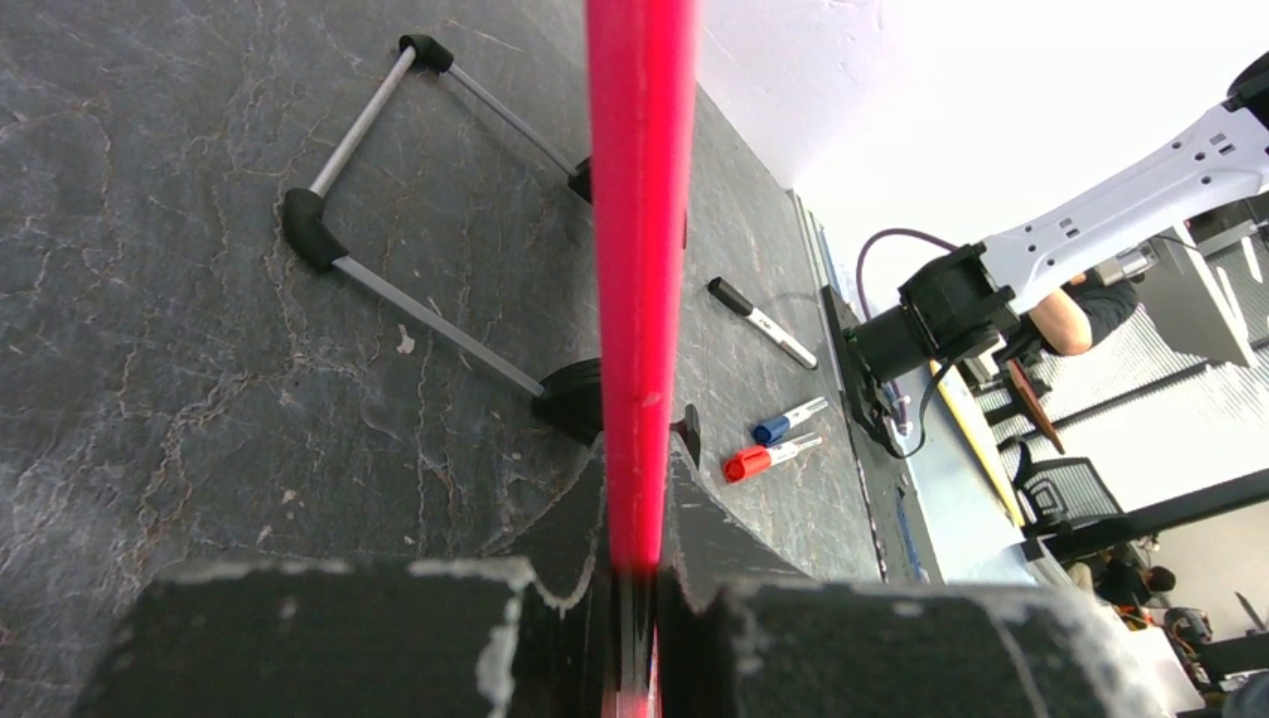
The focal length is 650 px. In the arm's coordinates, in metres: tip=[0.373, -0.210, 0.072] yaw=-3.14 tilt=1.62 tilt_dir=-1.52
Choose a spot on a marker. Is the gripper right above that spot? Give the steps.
Marker: pixel (725, 292)
Spot straight below the gripper: (461, 545)
Offset right in the picture ≈ 0.157 m
Offset up in the picture ≈ 0.247 m
Picture right, in the arm's axes = (cos(yaw), sin(yaw)) = (cos(-3.14), sin(-3.14)) = (-1.000, -0.002)
Picture up, in the arm's axes = (-sin(yaw), cos(yaw)) = (0.002, -1.000)
Move = offset right × picture right + offset up × picture up = 0.157 × (-1.000, -0.002) + 0.247 × (0.002, -1.000) = (-0.157, -0.247) m
Target = tip + move = (0.373, -0.210) + (-0.157, -0.247) = (0.216, -0.457) m
Length of the move = √((-0.157)² + (-0.247)²) = 0.293 m
Lined up (within 0.02 m)? 0.293 ≥ 0.02, so no
